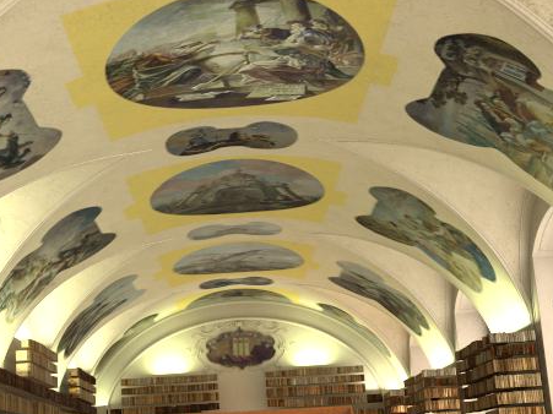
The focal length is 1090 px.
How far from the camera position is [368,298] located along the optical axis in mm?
33055

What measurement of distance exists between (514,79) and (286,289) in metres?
22.2

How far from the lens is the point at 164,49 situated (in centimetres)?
1546

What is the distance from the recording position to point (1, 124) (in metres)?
15.6

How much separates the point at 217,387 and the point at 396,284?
10.5 metres

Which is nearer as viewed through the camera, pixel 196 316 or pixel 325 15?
pixel 325 15

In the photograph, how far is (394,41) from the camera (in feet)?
49.8

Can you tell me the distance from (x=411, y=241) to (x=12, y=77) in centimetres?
1260

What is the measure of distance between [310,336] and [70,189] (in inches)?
785

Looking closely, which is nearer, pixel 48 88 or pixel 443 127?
pixel 48 88

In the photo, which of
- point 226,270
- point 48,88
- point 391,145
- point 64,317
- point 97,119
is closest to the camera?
point 48,88

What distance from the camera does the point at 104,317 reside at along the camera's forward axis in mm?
32480

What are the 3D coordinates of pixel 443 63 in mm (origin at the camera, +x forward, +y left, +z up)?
(15432, -2286, 1990)

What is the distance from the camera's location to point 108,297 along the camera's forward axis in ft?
99.7

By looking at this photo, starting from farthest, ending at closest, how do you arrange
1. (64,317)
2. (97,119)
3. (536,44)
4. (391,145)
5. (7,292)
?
(64,317) → (7,292) → (391,145) → (97,119) → (536,44)

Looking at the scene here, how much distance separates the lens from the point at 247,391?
3837 cm

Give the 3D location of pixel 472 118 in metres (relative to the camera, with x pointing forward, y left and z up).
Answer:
(16.87, -2.94, 1.34)

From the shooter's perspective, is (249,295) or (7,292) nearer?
(7,292)

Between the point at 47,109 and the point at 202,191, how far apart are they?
7812mm

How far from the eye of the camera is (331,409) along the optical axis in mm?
8124

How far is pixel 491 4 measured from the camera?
13.4 meters

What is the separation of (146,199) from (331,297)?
14079 mm

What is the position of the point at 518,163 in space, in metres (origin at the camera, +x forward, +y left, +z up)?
(17.44, -3.73, 0.67)
